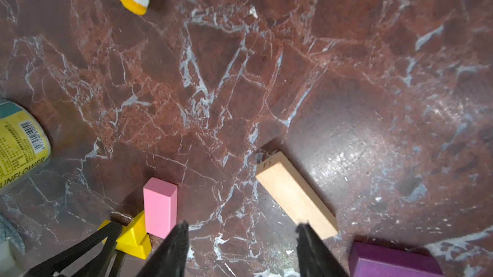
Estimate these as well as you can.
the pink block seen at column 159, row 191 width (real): 3.3 centimeters
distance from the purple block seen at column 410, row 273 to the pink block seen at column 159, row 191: 21.7 centimeters
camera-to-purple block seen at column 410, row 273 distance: 16.7 centimeters
